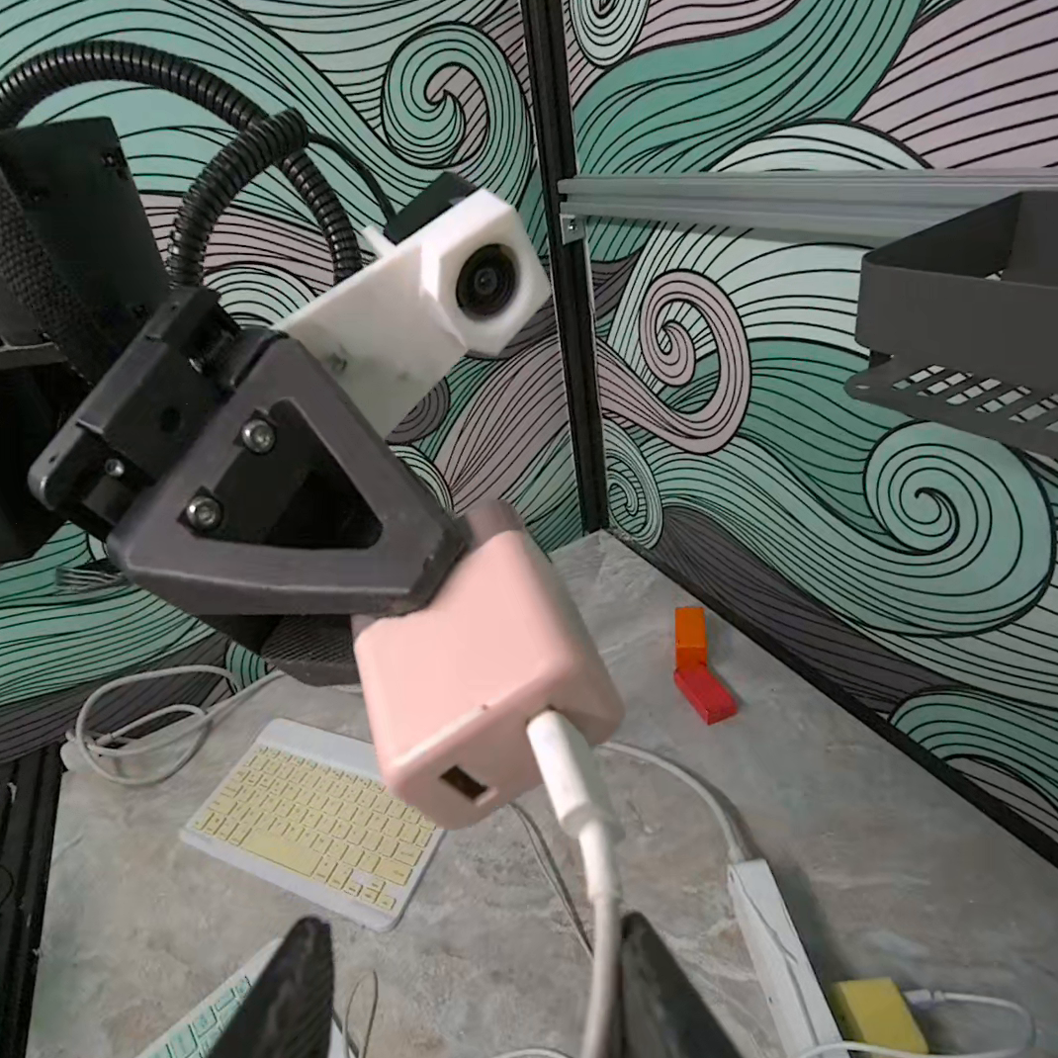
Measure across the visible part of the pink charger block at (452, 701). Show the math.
Physical size ≈ 4.2 cm
Opposite edges: (376, 753), (579, 616)
Size in the image = √((579 − 376)² + (753 − 616)²) = 245 px
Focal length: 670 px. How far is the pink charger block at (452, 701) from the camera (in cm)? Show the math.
Distance from the camera = focal length × physical size ÷ size in the image = 670 × 4.2 ÷ 245 = 11.5 cm
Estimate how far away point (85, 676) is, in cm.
77.0
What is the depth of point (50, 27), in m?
0.551
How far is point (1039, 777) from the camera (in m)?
0.485
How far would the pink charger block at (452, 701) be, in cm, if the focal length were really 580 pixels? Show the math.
Distance from the camera = focal length × physical size ÷ size in the image = 580 × 4.2 ÷ 245 = 9.9 cm
